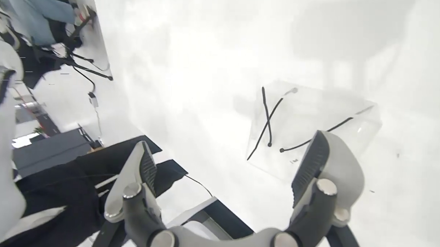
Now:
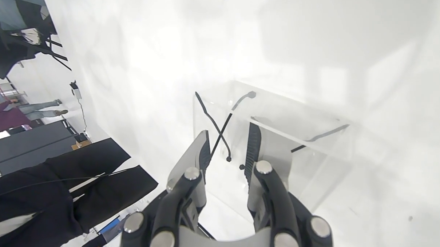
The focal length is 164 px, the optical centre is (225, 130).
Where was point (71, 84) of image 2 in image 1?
[89, 93]
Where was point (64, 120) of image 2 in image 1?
[80, 128]
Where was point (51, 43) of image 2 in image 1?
[73, 56]
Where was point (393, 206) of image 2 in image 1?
[392, 151]
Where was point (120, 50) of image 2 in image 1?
[165, 52]
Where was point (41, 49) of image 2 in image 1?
[66, 61]
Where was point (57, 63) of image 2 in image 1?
[77, 74]
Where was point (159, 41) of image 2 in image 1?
[203, 41]
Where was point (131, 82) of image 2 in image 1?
[172, 77]
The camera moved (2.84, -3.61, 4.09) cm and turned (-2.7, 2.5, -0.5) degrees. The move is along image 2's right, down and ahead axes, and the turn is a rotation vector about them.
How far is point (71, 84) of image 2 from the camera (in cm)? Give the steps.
In image 1: (89, 93)
Lens distortion: small
With the camera's turn undone = (89, 93) rotated by (2.7, -2.5, 0.5) degrees = (75, 82)
Disparity in x = 75 - 71 = 4 px, too small to triangulate
Estimated depth: about 280.1 cm
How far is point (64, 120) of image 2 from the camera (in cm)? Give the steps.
In image 1: (80, 128)
Lens distortion: small
With the camera's turn undone = (80, 128) rotated by (2.7, -2.5, 0.5) degrees = (66, 119)
Disparity in x = 66 - 64 = 2 px, too small to triangulate
Estimated depth: about 401.9 cm
